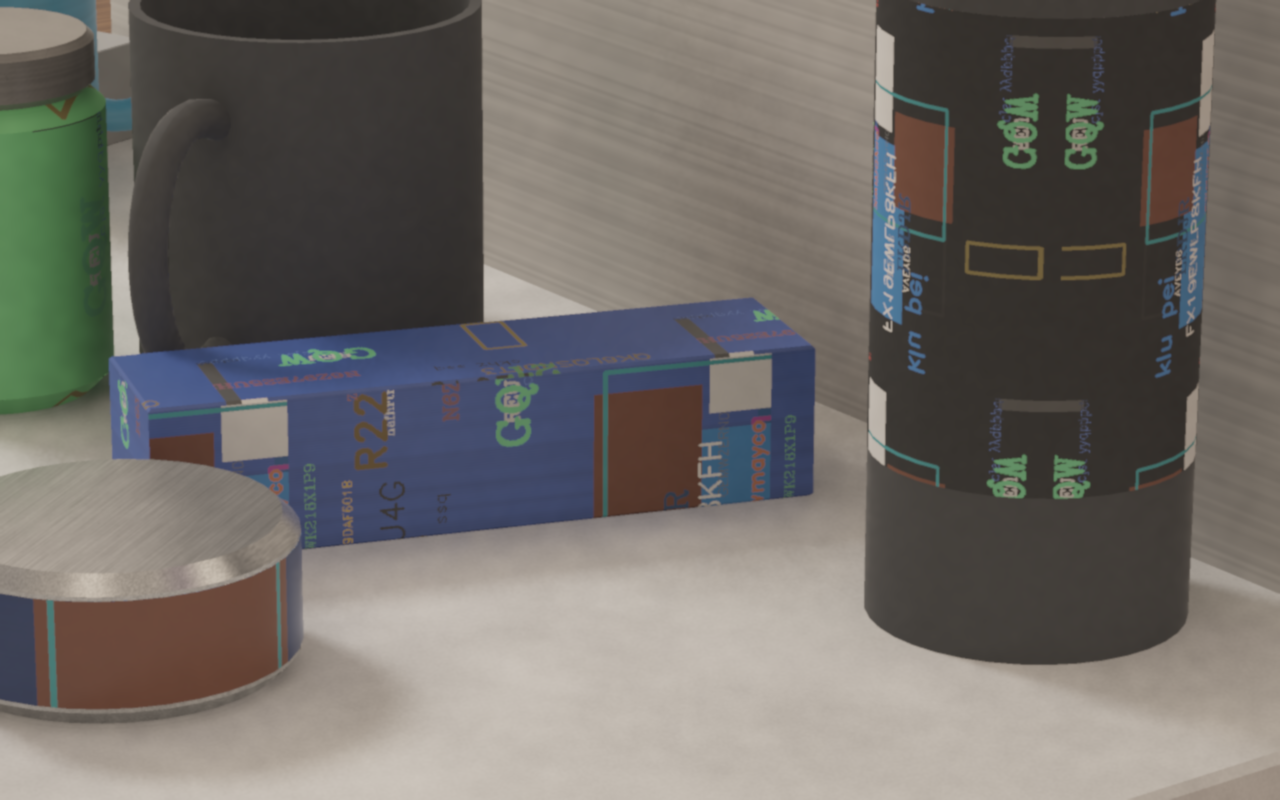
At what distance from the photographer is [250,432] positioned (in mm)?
1070

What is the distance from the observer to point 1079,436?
99.7 centimetres

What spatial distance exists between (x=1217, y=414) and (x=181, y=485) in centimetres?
24.7

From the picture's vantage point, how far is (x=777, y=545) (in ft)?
3.570

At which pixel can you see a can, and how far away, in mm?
(143, 590), 966 mm

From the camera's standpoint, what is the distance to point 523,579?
106.5 cm

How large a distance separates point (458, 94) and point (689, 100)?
0.098 meters

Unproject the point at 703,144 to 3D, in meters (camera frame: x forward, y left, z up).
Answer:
(1.217, -0.017, 0.070)

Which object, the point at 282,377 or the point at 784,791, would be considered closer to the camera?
the point at 784,791

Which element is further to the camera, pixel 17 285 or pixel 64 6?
pixel 64 6

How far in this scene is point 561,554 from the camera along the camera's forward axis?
108.1 centimetres

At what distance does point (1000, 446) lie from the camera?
998 millimetres

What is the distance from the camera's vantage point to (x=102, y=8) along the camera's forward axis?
4.339 meters

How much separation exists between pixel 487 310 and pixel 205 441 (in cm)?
21.9

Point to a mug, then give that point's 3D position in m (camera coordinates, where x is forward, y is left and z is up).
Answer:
[304, 169], at (1.122, 0.084, 0.058)

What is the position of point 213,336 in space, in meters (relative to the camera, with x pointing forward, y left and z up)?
(1.142, 0.109, 0.016)

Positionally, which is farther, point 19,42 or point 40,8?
point 40,8

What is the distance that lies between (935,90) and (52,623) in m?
0.225

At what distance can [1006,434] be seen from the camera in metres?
0.997
